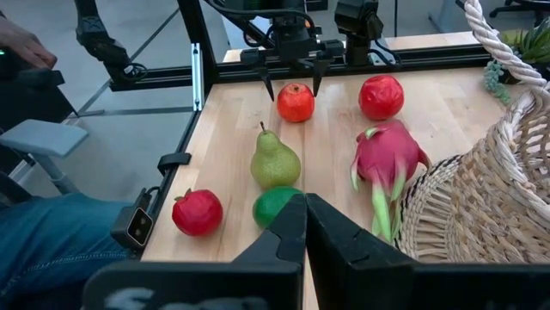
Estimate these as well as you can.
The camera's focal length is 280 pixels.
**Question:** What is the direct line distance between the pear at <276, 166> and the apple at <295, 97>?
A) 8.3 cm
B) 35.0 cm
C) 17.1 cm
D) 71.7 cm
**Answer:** C

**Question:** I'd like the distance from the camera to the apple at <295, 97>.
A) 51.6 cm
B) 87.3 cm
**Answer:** A

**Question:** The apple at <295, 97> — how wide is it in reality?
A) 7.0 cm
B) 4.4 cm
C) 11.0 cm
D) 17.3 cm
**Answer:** A

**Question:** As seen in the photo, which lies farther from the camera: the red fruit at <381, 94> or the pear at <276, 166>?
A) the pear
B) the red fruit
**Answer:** B

